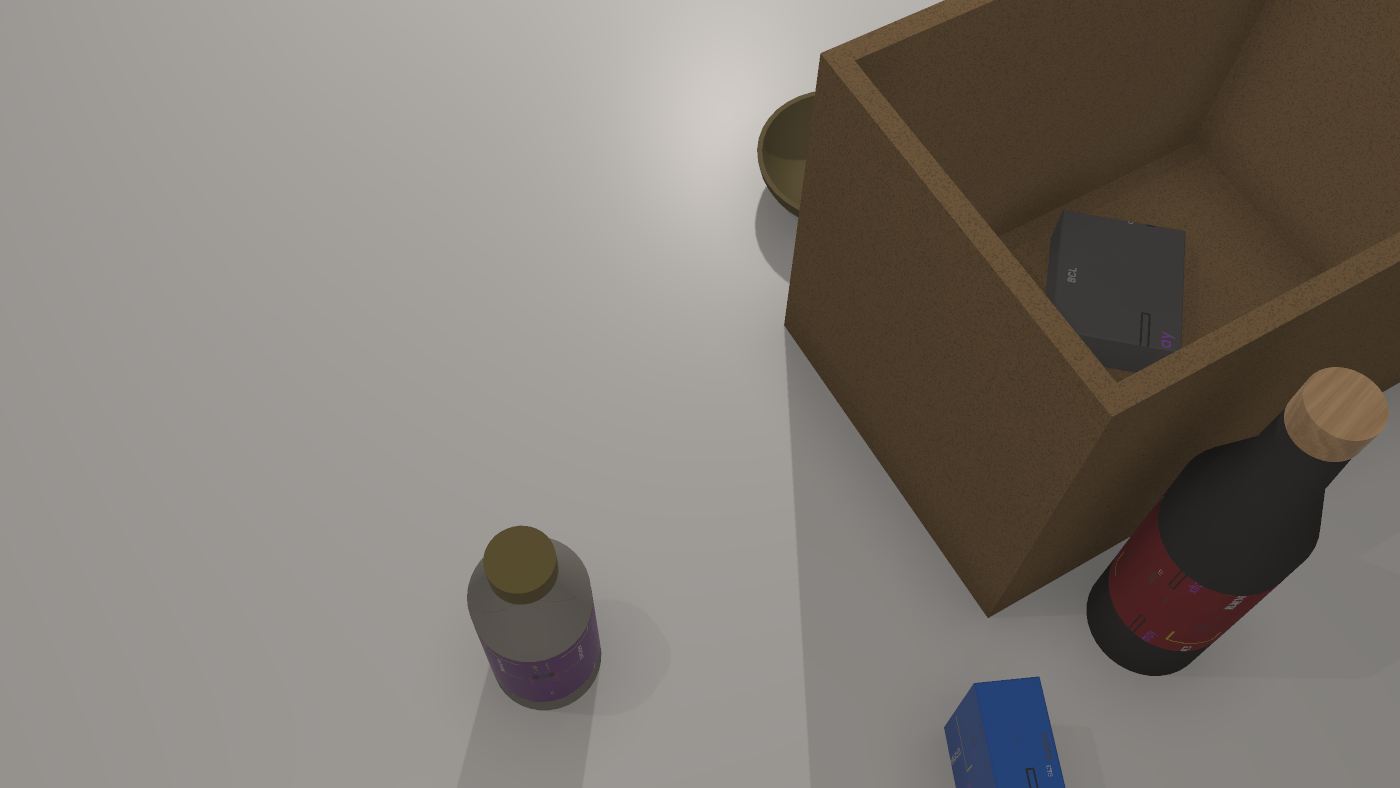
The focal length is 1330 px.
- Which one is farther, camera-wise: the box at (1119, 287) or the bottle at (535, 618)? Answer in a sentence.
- Measured from the camera, the farther of the box at (1119, 287) and the bottle at (535, 618) is the box.
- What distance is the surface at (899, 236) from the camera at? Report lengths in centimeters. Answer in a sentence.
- The surface at (899, 236) sits 57.3 centimetres from the camera.
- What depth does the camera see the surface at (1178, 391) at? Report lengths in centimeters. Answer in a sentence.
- The camera sees the surface at (1178, 391) at a depth of 50.2 centimetres.
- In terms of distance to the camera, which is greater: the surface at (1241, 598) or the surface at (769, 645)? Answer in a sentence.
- Comparing how far the surface at (1241, 598) and the surface at (769, 645) are from the camera, the farther is the surface at (769, 645).
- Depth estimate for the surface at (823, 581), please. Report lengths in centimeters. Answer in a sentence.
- Seen from the camera, the surface at (823, 581) lies at a depth of 68.3 centimetres.
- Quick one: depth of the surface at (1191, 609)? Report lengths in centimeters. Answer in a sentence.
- The range from the camera to the surface at (1191, 609) is 58.3 centimetres.
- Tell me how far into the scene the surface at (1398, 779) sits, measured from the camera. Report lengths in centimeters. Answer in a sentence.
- The depth of the surface at (1398, 779) is 63.9 centimetres.
